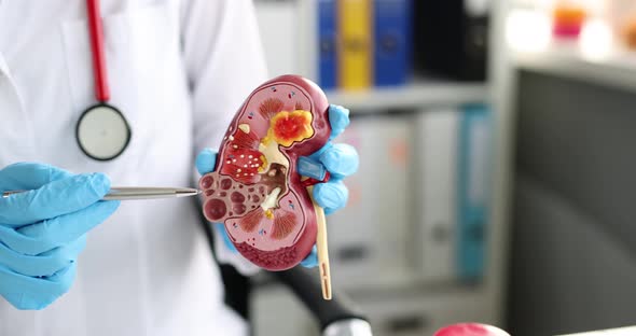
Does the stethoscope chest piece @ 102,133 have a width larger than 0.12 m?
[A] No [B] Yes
[A]
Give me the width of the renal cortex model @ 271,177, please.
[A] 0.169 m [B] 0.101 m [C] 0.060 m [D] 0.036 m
[B]
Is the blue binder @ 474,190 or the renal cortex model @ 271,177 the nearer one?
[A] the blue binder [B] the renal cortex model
[B]
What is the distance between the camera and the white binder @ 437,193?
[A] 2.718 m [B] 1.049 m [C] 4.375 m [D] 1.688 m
[D]
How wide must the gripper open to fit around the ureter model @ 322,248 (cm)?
0.8 cm.
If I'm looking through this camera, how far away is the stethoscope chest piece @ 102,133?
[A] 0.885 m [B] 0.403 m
[A]
